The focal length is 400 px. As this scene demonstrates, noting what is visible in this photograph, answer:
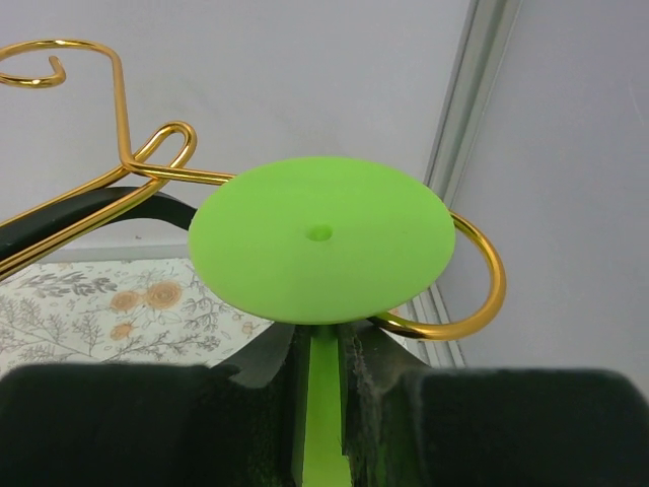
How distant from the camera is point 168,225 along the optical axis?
492 millimetres

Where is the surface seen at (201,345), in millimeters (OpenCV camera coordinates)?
(-127, 98, 398)

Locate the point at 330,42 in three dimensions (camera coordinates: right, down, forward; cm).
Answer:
(0.2, -18.4, 35.3)

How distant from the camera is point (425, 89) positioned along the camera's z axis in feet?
1.29

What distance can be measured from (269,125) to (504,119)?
224 millimetres

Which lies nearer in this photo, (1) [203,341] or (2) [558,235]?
(2) [558,235]

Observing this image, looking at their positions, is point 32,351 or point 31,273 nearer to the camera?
point 32,351

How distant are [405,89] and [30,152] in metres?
0.38

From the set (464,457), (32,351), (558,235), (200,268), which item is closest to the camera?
(464,457)

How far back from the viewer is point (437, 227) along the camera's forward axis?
0.11m

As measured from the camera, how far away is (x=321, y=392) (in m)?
0.12

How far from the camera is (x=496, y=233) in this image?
0.37m

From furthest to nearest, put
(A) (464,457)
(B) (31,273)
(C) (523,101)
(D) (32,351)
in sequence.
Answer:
1. (B) (31,273)
2. (D) (32,351)
3. (C) (523,101)
4. (A) (464,457)

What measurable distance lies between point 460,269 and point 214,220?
1.276ft

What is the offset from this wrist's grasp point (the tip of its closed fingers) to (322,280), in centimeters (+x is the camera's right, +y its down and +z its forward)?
(-0.1, -1.1, -5.3)

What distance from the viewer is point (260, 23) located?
1.105ft

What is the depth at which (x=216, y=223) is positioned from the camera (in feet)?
0.36

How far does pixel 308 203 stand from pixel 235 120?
12.33 inches

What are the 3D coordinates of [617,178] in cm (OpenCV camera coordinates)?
(17.2, -4.2, 23.3)

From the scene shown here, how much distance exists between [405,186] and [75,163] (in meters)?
0.41

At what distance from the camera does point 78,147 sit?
40.1 centimetres

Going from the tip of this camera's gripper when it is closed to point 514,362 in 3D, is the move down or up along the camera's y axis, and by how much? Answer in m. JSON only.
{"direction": "down", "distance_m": 0.084}

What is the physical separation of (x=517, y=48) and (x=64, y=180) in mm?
462

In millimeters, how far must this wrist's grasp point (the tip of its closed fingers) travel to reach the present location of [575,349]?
221

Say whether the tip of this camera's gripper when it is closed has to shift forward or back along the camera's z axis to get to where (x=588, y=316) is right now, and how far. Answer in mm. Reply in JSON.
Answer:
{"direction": "forward", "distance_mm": 112}

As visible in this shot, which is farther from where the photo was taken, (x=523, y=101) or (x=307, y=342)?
(x=523, y=101)

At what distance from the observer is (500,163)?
1.171 ft
